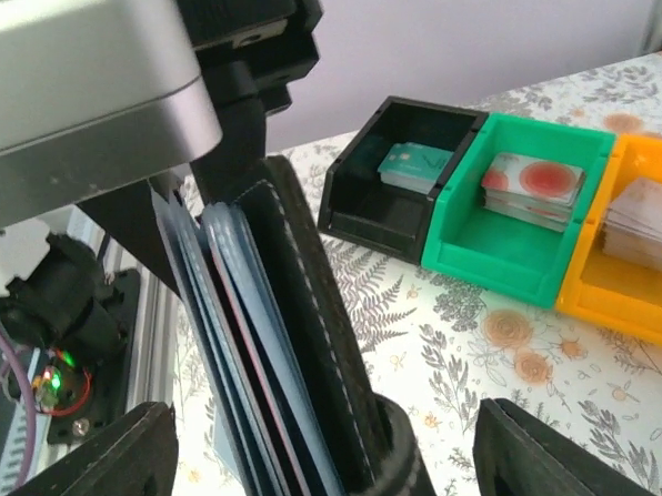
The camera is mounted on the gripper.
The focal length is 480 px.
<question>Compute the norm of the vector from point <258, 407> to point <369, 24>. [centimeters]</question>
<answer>Just about 61.7cm.</answer>
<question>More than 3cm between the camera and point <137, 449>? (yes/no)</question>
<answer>yes</answer>
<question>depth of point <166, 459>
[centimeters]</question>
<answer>9.0cm or so.</answer>
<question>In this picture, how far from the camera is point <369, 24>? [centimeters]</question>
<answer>About 60.6cm from the camera.</answer>
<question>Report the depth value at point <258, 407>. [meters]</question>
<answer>Point <258, 407> sits about 0.073m away.</answer>
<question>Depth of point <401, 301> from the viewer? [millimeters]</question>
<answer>Estimated at 469mm.</answer>
